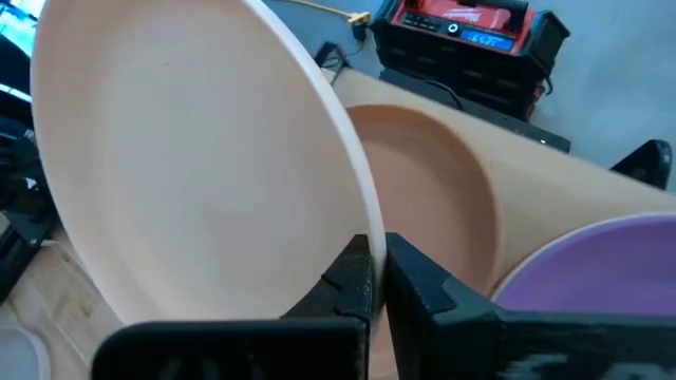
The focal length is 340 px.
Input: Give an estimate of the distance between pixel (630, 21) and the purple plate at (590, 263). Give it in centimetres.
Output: About 147.8 cm.
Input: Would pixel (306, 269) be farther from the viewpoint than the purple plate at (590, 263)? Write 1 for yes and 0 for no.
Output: 0
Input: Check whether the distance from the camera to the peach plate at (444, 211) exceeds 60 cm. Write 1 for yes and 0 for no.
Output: 0
